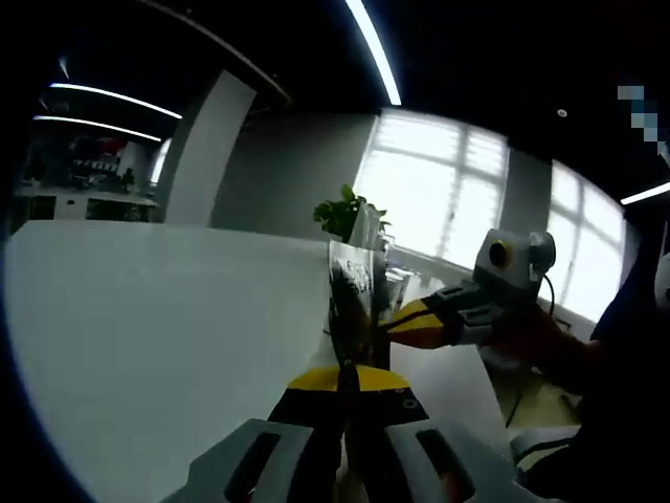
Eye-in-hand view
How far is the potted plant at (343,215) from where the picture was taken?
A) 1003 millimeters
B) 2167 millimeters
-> A) 1003 millimeters
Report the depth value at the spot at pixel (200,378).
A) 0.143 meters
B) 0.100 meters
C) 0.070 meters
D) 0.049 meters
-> A) 0.143 meters
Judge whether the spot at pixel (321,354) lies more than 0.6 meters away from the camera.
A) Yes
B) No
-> B) No
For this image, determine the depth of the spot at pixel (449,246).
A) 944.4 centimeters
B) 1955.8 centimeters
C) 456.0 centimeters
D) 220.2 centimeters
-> D) 220.2 centimeters
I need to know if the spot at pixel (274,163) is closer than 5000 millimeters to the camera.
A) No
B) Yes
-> B) Yes
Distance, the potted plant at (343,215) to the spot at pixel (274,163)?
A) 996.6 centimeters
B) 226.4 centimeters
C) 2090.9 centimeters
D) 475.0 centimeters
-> B) 226.4 centimeters
